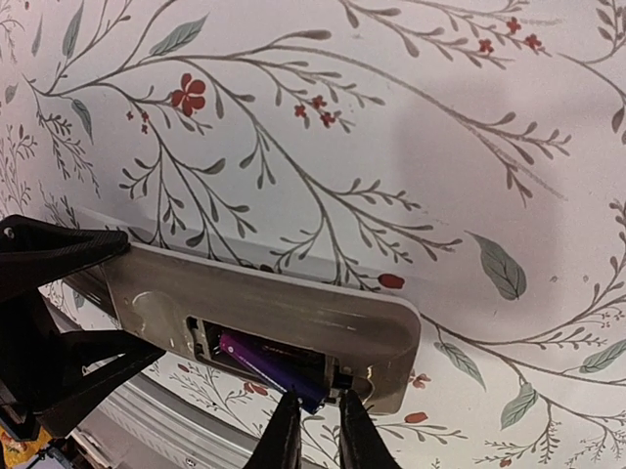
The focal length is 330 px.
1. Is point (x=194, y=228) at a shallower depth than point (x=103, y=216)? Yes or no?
yes
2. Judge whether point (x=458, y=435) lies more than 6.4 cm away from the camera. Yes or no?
yes
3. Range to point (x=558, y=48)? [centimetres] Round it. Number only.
6
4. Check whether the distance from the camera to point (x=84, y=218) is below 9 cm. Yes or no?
no
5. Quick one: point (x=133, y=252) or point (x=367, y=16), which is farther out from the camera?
point (x=133, y=252)
